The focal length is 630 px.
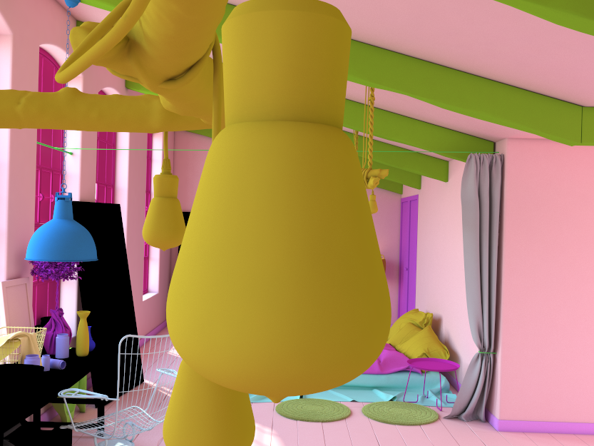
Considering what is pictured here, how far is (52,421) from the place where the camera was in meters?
6.16

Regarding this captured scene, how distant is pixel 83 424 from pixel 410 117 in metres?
4.34

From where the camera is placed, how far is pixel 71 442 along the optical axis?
208 inches

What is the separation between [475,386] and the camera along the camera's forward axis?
672cm

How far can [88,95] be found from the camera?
133 cm

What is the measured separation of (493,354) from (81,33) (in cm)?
657

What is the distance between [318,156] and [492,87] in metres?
4.77

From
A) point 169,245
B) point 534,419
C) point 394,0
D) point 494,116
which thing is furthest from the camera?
point 534,419

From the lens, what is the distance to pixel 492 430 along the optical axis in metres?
6.40

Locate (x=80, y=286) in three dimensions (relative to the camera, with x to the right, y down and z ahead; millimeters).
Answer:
(-2317, 678, 6686)

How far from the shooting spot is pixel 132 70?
67 cm

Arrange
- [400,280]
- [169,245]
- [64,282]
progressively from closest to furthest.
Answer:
1. [169,245]
2. [64,282]
3. [400,280]

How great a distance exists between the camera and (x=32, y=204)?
5677 millimetres

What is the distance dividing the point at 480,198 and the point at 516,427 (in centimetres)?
232

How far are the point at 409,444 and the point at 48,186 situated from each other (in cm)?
446

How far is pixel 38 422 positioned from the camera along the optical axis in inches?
208

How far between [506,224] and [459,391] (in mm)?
1802

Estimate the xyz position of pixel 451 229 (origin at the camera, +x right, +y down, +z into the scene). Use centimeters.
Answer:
(205, 9, 847)

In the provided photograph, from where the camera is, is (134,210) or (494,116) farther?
(134,210)

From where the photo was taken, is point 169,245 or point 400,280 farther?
point 400,280

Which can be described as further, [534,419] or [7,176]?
[534,419]

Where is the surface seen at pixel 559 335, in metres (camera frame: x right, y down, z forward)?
(2.62, 1.12, 6.40)

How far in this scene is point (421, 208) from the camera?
411 inches
